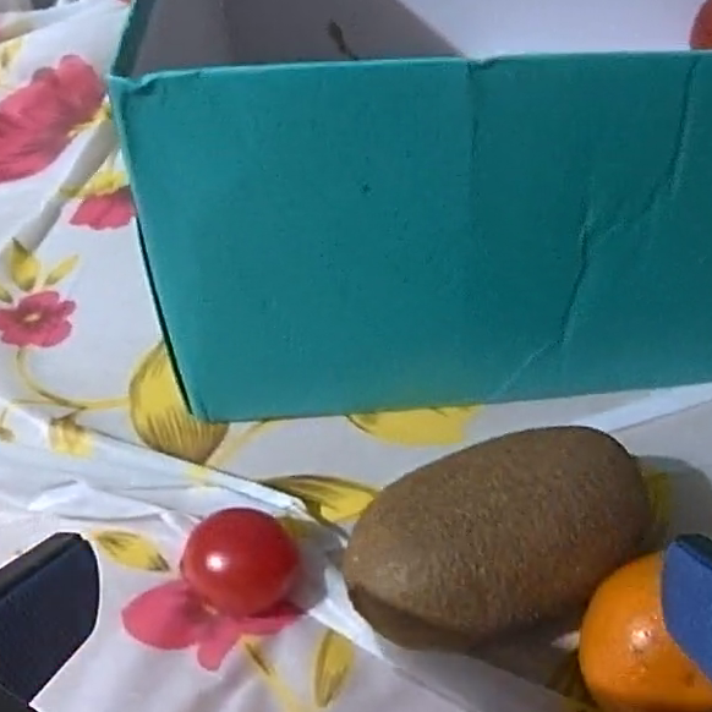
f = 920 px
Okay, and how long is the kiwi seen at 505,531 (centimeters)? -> ~6.8 cm
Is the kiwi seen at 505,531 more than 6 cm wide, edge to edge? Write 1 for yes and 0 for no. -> 0
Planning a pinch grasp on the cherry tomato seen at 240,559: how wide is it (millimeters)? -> ~26 mm
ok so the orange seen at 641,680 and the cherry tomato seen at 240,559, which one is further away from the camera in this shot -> the cherry tomato
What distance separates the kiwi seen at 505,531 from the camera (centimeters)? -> ~18.8 cm
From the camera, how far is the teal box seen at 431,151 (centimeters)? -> ~19.7 cm
